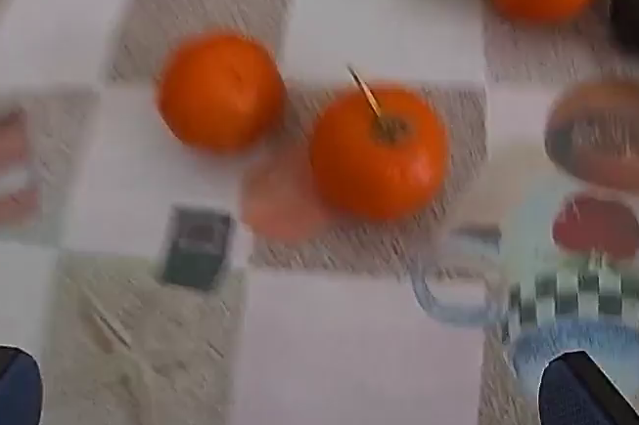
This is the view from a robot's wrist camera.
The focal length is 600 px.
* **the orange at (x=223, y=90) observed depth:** 6.8 inches
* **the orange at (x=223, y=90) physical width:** 1.5 inches
